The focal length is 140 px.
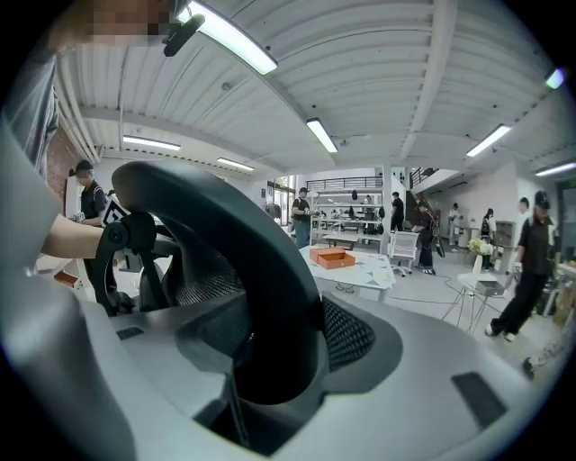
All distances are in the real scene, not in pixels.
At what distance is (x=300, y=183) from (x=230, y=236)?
6416 millimetres

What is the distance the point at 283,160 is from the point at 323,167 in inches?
53.03

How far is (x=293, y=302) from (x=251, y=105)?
8.740ft

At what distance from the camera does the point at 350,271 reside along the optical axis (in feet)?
2.659

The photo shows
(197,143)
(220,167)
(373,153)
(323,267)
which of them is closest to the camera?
(323,267)

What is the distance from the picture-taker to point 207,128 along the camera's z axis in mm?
2152

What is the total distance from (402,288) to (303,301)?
9.044 ft

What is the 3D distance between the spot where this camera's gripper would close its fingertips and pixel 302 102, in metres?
2.536

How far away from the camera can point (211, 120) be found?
1.932 meters

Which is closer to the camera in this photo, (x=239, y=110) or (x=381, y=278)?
(x=381, y=278)

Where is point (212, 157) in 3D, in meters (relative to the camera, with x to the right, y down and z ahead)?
(-2.393, -2.230, 3.641)

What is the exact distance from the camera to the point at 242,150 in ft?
10.746

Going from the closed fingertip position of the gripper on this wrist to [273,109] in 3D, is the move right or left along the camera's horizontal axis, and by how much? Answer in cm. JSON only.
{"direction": "left", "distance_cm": 25.9}

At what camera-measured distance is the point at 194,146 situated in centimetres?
278.7

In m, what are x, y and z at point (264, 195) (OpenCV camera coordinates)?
(-1.108, -1.434, 5.858)

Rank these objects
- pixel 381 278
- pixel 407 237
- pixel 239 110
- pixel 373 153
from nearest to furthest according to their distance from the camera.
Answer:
pixel 381 278 < pixel 239 110 < pixel 407 237 < pixel 373 153

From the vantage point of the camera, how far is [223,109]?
5.577 feet

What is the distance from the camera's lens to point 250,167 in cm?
391.4

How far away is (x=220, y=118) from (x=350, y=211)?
11.651ft

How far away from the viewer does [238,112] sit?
1.825 m

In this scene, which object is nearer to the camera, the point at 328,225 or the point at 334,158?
the point at 334,158

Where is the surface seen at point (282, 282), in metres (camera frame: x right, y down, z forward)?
(-0.004, 0.027, 0.066)

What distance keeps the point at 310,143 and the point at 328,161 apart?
134.9 cm

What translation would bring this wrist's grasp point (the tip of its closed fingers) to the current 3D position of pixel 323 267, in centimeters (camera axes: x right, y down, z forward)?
(23.7, 21.3, 76.3)

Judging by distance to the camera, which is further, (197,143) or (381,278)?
(197,143)

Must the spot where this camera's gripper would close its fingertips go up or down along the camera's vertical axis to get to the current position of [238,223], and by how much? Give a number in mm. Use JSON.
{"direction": "up", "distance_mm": 55}

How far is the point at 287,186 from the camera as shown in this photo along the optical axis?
5944 millimetres
